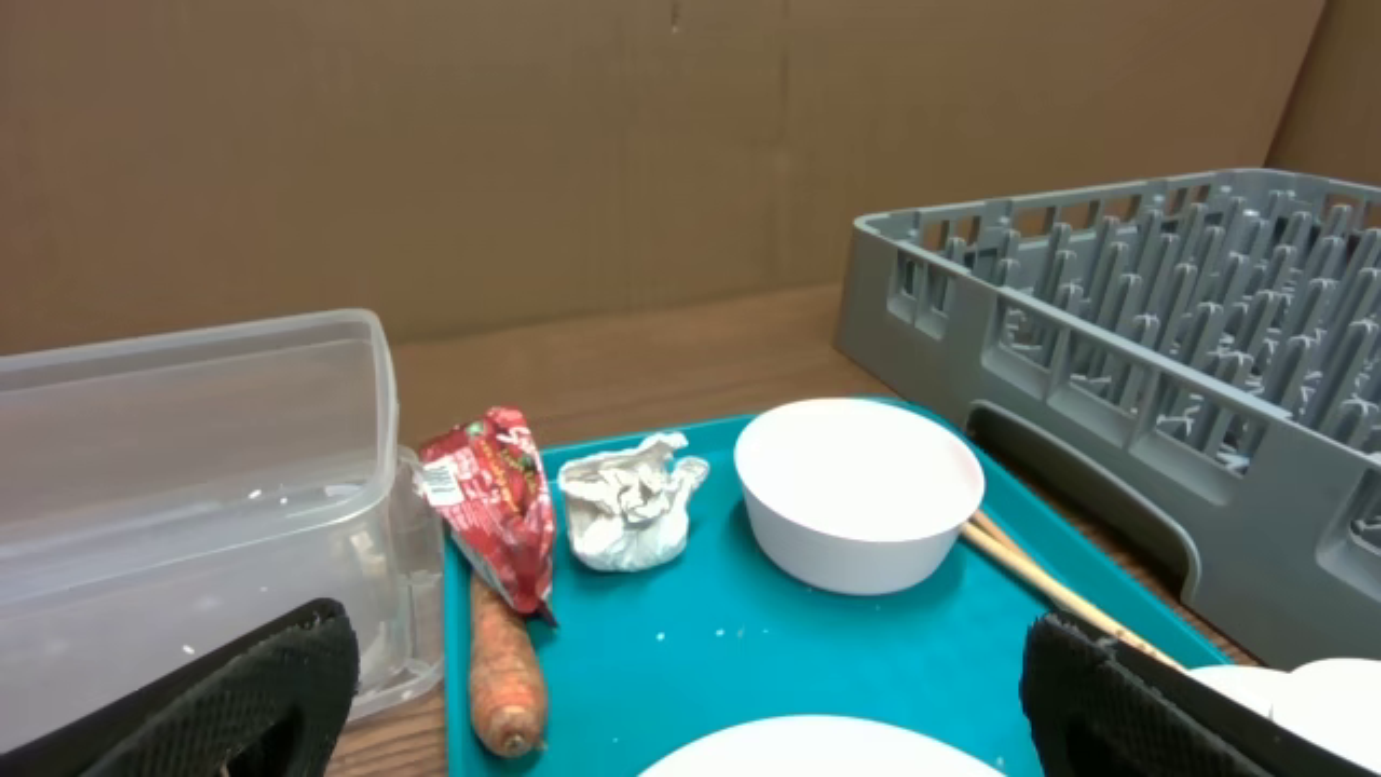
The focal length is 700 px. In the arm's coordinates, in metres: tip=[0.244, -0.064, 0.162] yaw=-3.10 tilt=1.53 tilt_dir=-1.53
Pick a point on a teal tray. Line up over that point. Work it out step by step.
Teal tray: pixel (698, 646)
Where the gripper would land: below the picture
Error right in the picture ≈ 0.004 m
Error up in the picture ≈ 0.147 m
Picture right, in the arm's axes = (cos(yaw), sin(yaw)) = (cos(-3.10), sin(-3.10)) = (-0.999, -0.042)
Picture up, in the arm's axes = (-sin(yaw), cos(yaw)) = (0.042, -0.999)
Move = error right · picture right + error up · picture up = 0.004 · (-0.999, -0.042) + 0.147 · (0.042, -0.999) = (0.002, -0.147) m
Target = tip + move = (0.244, -0.064) + (0.002, -0.147) = (0.246, -0.211) m
Distance to move = √(0.002² + (-0.147)²) = 0.147 m
Already lined up (within 0.02 m)? 0.147 ≥ 0.02, so no
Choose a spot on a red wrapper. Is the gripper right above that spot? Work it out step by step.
Red wrapper: pixel (486, 488)
Where the gripper would land: below the picture
Error right in the picture ≈ -0.104 m
Error up in the picture ≈ 0.222 m
Picture right, in the arm's axes = (cos(yaw), sin(yaw)) = (cos(-3.10), sin(-3.10)) = (-0.999, -0.042)
Picture up, in the arm's axes = (-sin(yaw), cos(yaw)) = (0.042, -0.999)
Move = error right · picture right + error up · picture up = -0.104 · (-0.999, -0.042) + 0.222 · (0.042, -0.999) = (0.113, -0.217) m
Target = tip + move = (0.244, -0.064) + (0.113, -0.217) = (0.357, -0.281) m
Distance to move = √(0.113² + (-0.217)²) = 0.245 m
Lined up (within 0.02 m)? 0.245 ≥ 0.02, so no
